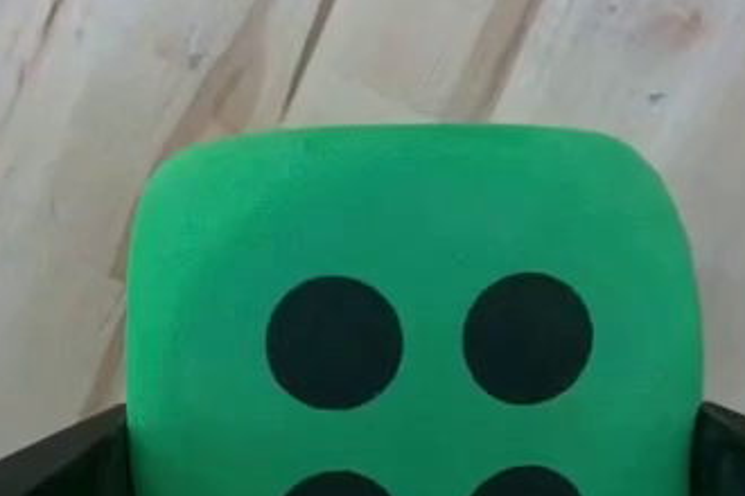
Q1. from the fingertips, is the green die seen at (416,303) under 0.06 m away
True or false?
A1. true

